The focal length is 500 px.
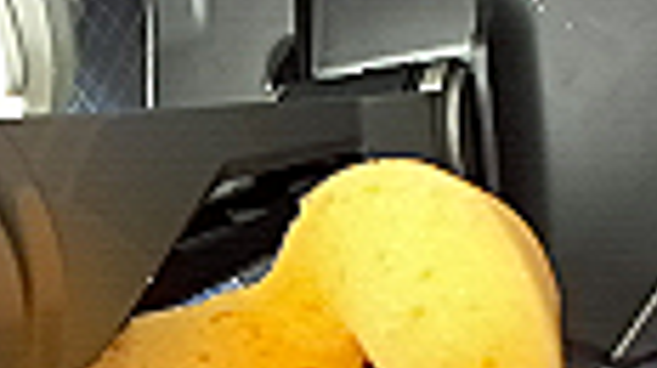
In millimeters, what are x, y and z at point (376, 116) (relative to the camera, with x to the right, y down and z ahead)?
(29, -41, 292)

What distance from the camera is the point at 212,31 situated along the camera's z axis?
57.1 cm

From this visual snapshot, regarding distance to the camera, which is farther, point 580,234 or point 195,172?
point 580,234

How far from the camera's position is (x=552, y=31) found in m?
0.380

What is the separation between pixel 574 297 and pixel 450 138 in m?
0.164

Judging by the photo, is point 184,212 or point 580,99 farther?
point 580,99

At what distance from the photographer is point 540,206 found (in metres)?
0.392

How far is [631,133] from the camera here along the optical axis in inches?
14.12

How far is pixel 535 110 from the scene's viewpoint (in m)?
0.389

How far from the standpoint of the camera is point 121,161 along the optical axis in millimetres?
162

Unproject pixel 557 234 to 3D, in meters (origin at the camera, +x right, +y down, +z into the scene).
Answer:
(0.181, 0.040, 0.388)

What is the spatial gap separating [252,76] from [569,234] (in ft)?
1.160

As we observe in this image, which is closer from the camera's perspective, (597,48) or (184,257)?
(184,257)

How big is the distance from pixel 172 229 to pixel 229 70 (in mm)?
418

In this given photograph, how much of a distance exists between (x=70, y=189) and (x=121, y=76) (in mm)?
1011

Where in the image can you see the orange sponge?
[399,297]

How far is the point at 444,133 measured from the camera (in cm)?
34.3

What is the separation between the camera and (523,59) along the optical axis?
0.391 m
